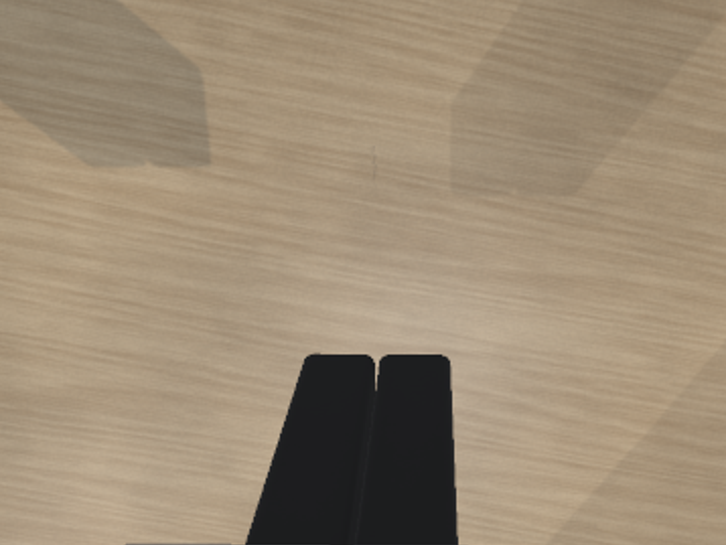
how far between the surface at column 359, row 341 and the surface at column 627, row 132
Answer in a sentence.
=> I get 78 millimetres.
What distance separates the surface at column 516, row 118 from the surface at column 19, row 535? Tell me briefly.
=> roughly 168 millimetres
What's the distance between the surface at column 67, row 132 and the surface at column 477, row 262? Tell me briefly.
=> approx 95 millimetres
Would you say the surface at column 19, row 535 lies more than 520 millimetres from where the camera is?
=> no
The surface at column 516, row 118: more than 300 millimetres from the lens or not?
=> no
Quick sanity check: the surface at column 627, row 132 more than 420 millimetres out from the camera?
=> no
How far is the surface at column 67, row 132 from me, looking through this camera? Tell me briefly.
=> Roughly 203 millimetres.
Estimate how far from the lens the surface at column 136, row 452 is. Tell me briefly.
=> Close to 228 millimetres.
